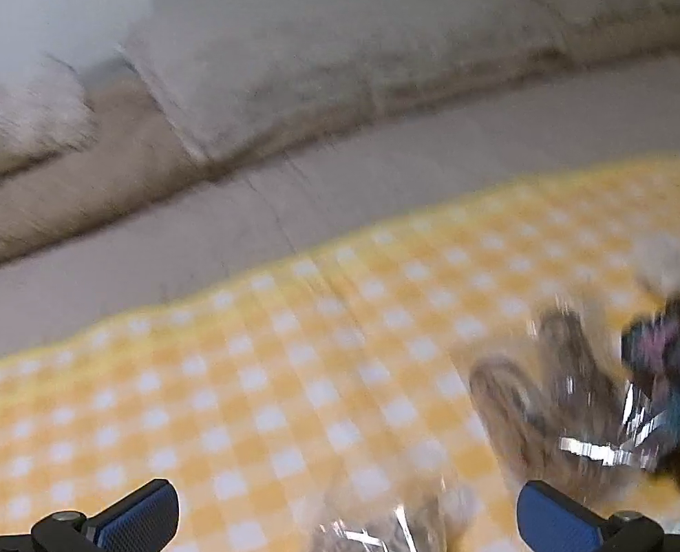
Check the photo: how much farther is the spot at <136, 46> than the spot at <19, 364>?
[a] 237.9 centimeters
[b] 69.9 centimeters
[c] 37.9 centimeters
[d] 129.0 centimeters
c
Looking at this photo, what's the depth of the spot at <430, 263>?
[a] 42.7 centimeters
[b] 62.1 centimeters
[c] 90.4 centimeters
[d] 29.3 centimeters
a
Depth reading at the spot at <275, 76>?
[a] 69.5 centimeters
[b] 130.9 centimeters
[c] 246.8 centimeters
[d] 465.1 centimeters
a
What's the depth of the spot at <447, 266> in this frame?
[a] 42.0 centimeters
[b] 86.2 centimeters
a
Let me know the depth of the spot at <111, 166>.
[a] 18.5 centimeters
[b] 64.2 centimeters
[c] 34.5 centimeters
b
